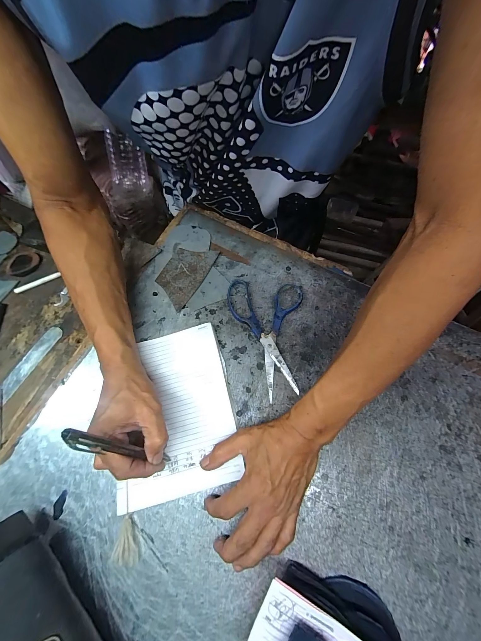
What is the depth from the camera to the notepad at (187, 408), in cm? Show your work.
Edges: (177, 331), (177, 499)
Physical size across the view ~ 21.5 cm
Apparent size = 499 - 331 = 168 px
Focal length ~ 240 px
Distance = focal length * physical size / apparent size = 240 * 21.5 / 168 = 30.7 cm
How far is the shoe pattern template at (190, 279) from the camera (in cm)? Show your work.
Edges: (216, 252), (176, 311)
Physical size across the view ~ 11.4 cm
Apparent size = sqrt((216 - 176)**2 + (311 - 252)**2) = 71 px
Distance = focal length * physical size / apparent size = 240 * 11.4 / 71 = 38.5 cm
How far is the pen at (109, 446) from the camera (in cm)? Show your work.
Edges: (60, 436), (146, 457)
Physical size across the view ~ 8.9 cm
Apparent size = sqrt((146 - 60)**2 + (457 - 436)**2) = 89 px
Distance = focal length * physical size / apparent size = 240 * 8.9 / 89 = 24.0 cm
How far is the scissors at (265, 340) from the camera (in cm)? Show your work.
Edges: (276, 292), (271, 403)
Physical size across the view ~ 15.8 cm
Apparent size = sqrt((276 - 271)**2 + (403 - 292)**2) = 111 px
Distance = focal length * physical size / apparent size = 240 * 15.8 / 111 = 34.2 cm
